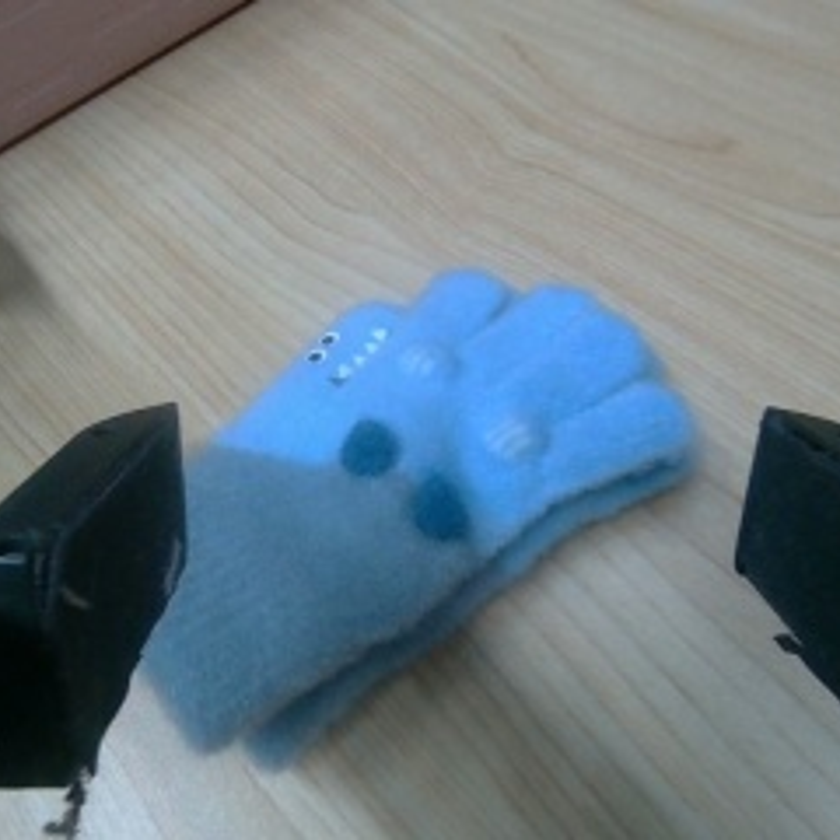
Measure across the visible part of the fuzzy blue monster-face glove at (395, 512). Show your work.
True size ≈ 7.4 cm
Edge pixels: (291, 367), (469, 614)
Apparent size = √((469 - 291)² + (614 - 367)²) = 304 px
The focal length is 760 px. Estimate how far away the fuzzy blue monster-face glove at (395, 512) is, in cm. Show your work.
Distance = focal length × true size / apparent size = 760 × 7.4 / 304 = 18.5 cm
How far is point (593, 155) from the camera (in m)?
0.237
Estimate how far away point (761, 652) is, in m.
0.153
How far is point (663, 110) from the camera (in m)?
0.243
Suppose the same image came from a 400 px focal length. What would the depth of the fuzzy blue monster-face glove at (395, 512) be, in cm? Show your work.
Distance = focal length × true size / apparent size = 400 × 7.4 / 304 = 9.7 cm
